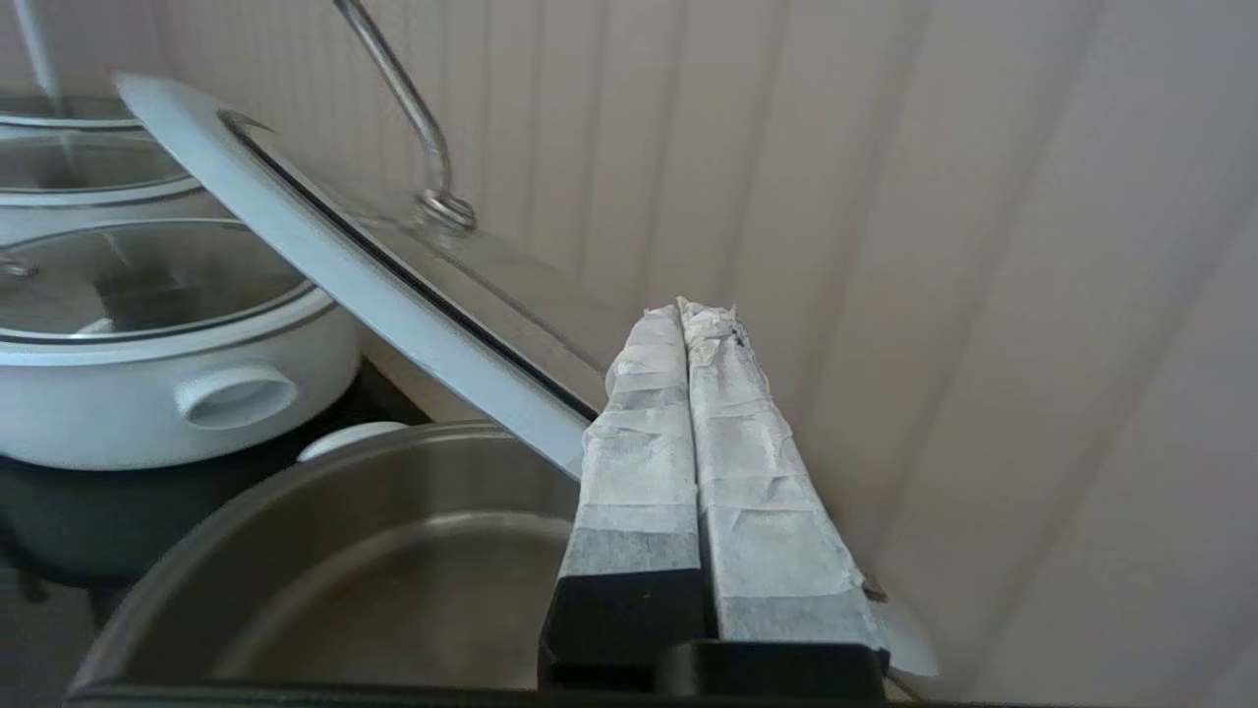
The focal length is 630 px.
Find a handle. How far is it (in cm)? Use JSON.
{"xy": [229, 399], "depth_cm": 51.4}
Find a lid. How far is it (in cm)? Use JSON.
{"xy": [145, 278], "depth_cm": 64.9}
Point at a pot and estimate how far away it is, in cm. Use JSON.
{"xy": [181, 347], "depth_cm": 48.1}
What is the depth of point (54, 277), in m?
0.54
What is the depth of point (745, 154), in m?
0.38
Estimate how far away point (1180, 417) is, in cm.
25.3
